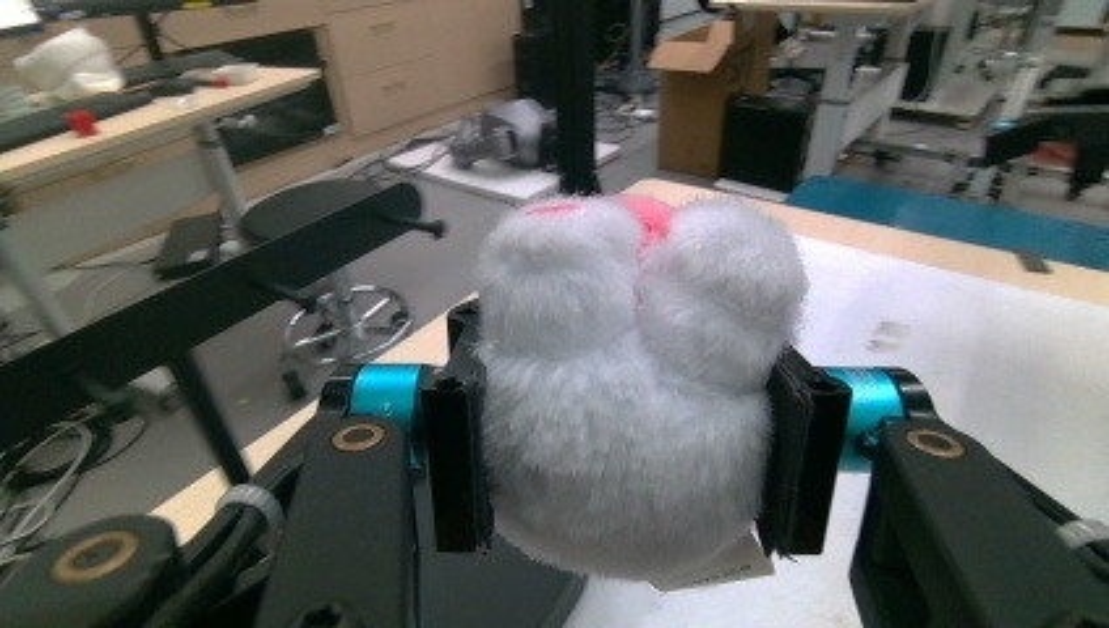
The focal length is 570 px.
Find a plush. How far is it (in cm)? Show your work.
Pixel: (642, 294)
Edge pixels: (642, 197), (642, 579)
Apparent size = 579 - 197 = 382 px
Physical size ≈ 5.7 cm
Distance = focal length · physical size / apparent size = 570 · 5.7 / 382 = 8.5 cm
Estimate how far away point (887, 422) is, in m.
0.074
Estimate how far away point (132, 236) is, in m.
2.093
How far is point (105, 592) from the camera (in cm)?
4.7
